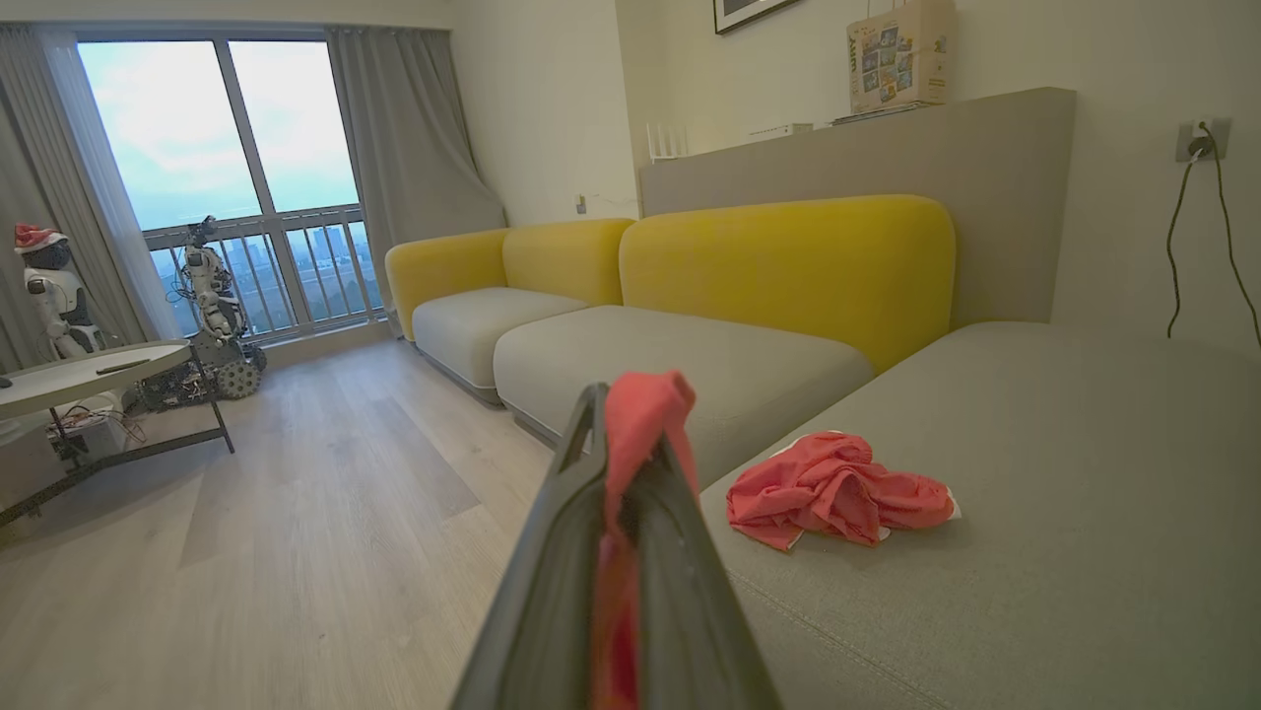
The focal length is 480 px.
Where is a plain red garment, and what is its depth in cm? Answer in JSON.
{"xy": [816, 489], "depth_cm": 49.5}
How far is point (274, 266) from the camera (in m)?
3.191
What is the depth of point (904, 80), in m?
1.348
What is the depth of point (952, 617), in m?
0.415
